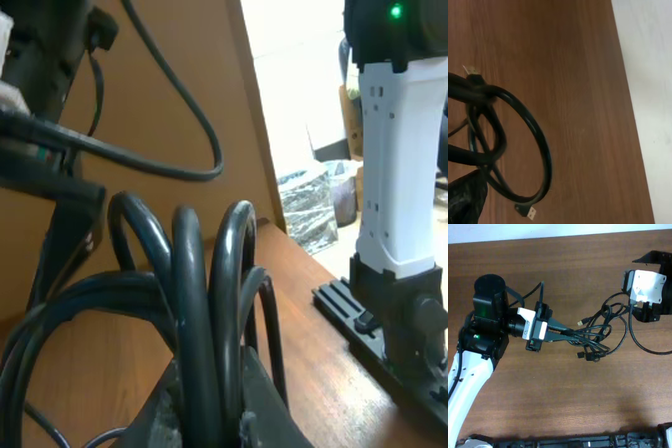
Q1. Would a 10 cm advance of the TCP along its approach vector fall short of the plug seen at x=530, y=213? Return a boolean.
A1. true

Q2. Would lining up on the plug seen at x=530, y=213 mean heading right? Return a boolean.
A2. false

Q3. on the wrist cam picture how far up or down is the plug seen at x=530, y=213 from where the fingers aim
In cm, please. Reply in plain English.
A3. Nudge it 27.6 cm down.

